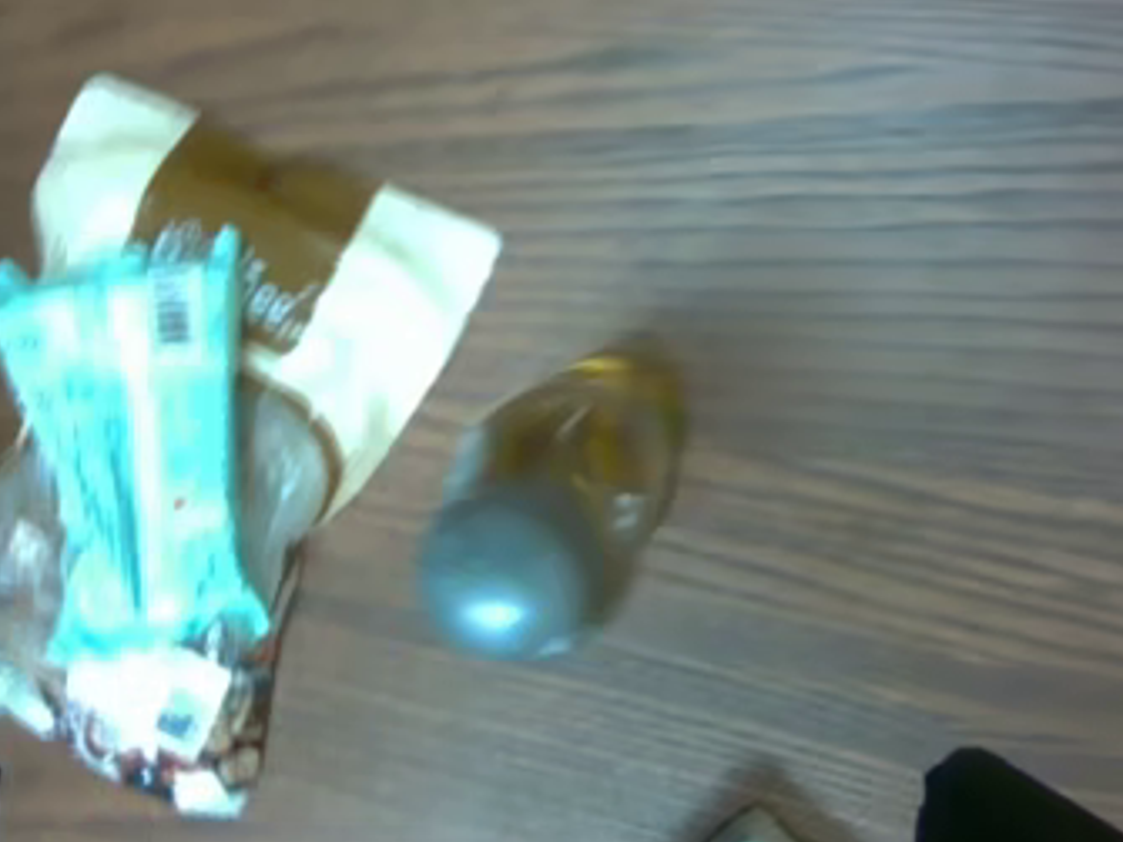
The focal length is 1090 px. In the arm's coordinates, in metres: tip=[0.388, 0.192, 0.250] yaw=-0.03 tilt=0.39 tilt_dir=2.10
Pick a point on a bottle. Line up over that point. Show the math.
Bottle: pixel (558, 488)
Going straight down, the gripper lands at: (615, 528)
Offset right in the image ≈ -0.011 m
Offset up in the image ≈ 0.007 m
Image right, in the arm's axes = (cos(yaw), sin(yaw)) = (cos(-0.03), sin(-0.03)) = (1.000, -0.030)
Image up, in the arm's axes = (-sin(yaw), cos(yaw)) = (0.030, 1.000)
Move = offset right · image right + offset up · image up = -0.011 · (1.000, -0.030) + 0.007 · (0.030, 1.000) = (-0.011, 0.007) m
Goal = tip + move = (0.388, 0.192) + (-0.011, 0.007) = (0.377, 0.199) m
Length of the move = √((-0.011)² + 0.007²) = 0.013 m
Lined up to begin with (within 0.02 m)? 0.013 < 0.02, so yes
